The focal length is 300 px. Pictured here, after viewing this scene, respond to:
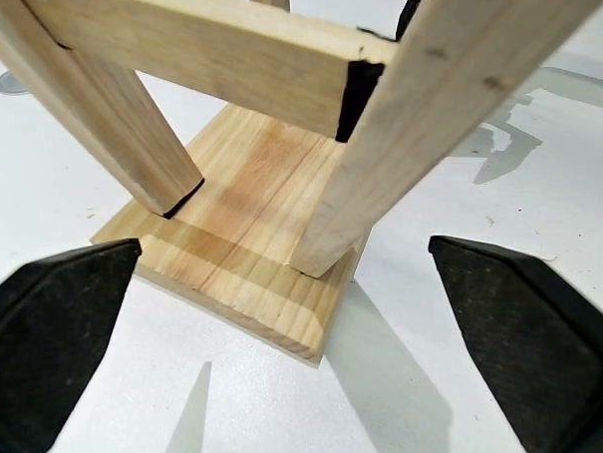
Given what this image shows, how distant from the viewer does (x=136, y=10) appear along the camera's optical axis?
0.230ft

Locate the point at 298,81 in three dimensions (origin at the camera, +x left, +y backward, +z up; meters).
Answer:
(0.001, -0.068, 0.032)

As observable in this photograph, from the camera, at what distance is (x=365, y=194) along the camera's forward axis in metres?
0.09

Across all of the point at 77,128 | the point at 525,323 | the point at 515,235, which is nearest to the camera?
the point at 525,323

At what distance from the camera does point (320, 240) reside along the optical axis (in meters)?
0.12

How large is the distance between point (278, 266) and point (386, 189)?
9.3cm

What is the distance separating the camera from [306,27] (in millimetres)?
62

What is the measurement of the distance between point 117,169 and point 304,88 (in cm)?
10.7

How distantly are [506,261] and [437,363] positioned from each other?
4.61 inches

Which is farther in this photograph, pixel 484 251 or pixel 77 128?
pixel 77 128

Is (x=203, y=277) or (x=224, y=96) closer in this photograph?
(x=224, y=96)

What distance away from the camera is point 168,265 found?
160mm

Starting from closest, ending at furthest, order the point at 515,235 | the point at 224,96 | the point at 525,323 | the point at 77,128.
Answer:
the point at 525,323, the point at 224,96, the point at 77,128, the point at 515,235

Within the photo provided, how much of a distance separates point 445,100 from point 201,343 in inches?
6.24

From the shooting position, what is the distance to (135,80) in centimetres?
12.2

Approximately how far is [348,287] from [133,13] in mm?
156

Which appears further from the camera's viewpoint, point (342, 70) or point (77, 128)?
point (77, 128)

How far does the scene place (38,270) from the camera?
0.06 m

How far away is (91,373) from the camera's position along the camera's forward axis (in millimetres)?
76

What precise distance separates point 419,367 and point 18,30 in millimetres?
203

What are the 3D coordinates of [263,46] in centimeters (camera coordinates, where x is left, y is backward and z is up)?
(0.8, -6.4, 3.7)

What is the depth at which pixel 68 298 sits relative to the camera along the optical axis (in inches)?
2.70

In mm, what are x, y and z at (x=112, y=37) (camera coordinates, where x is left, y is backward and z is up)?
(49, -81, 49)
